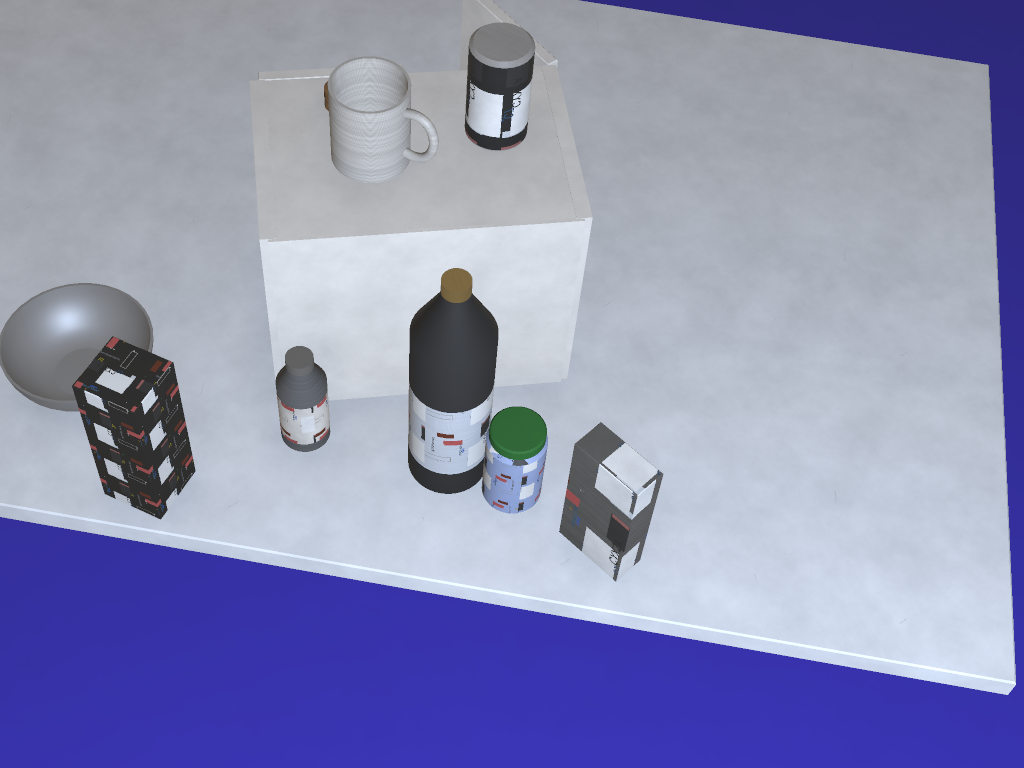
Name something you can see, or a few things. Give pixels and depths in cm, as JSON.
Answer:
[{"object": "can", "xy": [499, 86], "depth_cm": 146.1}, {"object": "jar", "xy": [514, 459], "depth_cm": 151.4}]

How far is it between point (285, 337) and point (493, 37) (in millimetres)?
385

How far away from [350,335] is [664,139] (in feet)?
1.957

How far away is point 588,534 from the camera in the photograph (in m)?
1.544

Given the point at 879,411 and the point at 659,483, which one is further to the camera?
the point at 879,411

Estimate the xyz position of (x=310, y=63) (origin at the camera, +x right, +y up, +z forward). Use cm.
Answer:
(-27.4, 43.6, 200.1)

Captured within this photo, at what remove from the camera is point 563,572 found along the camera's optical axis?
1.564 metres

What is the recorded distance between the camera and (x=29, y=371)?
5.423ft

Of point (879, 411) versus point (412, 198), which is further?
point (879, 411)

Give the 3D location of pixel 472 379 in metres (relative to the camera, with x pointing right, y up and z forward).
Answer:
(-0.039, 0.004, 1.448)

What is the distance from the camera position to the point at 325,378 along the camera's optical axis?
5.155ft

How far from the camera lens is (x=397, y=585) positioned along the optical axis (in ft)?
5.148

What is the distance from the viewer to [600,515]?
1.500m

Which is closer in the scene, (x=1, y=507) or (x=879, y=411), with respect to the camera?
(x=1, y=507)

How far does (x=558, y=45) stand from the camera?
2.054 metres

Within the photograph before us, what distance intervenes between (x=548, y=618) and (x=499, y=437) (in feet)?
2.771

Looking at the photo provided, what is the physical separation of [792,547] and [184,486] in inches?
26.10

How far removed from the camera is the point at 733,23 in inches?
124.31
